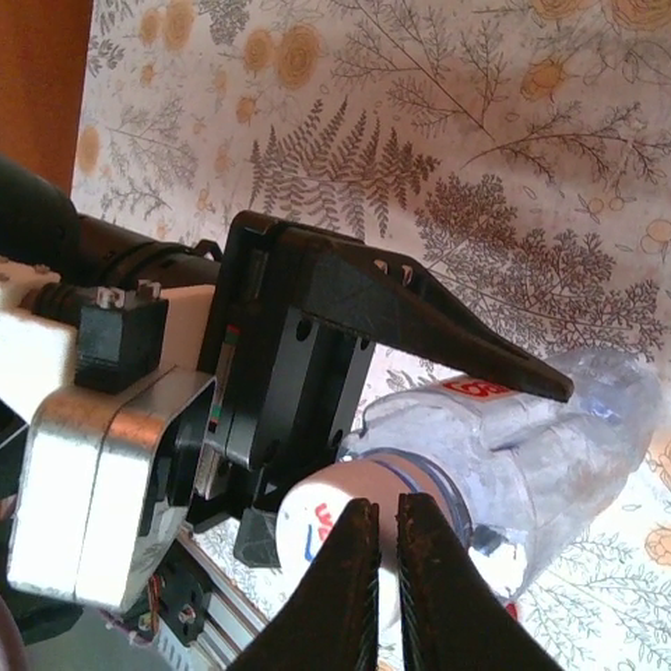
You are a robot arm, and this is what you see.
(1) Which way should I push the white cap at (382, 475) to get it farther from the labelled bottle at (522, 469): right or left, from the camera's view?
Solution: left
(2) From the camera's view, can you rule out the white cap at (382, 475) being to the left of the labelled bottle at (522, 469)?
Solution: no
